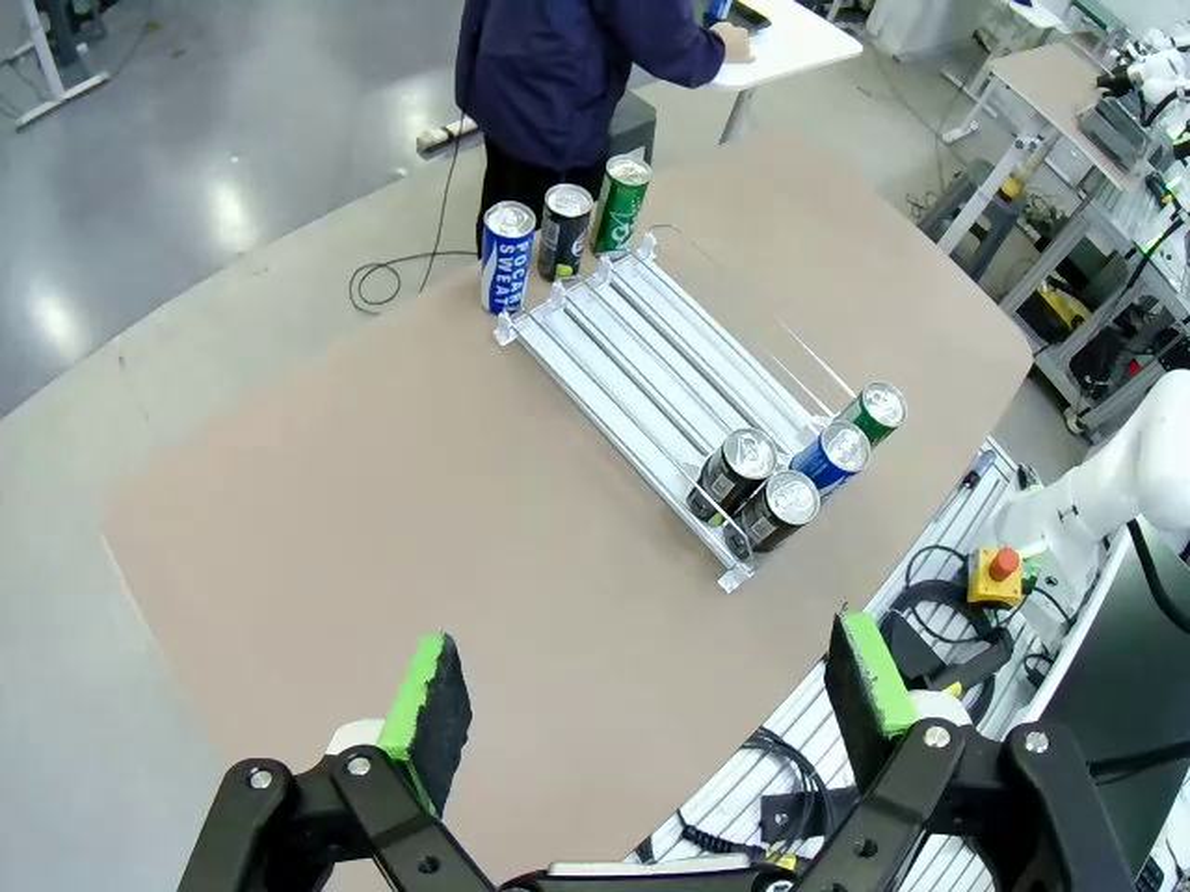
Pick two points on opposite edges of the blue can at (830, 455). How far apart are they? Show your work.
Real size ~ 4.6 cm
Endpoints: (816, 439), (850, 476)
Size in pixels = sqrt((850 - 816)**2 + (476 - 439)**2) = 50 px
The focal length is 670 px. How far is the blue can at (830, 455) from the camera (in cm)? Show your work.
Depth = focal length * real size / size in pixels = 670 * 4.6 / 50 = 61.6 cm
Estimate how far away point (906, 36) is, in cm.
313.1
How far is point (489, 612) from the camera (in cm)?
61.2
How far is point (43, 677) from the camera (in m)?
1.178
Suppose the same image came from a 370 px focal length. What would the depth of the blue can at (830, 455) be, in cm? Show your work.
Depth = focal length * real size / size in pixels = 370 * 4.6 / 50 = 34.0 cm
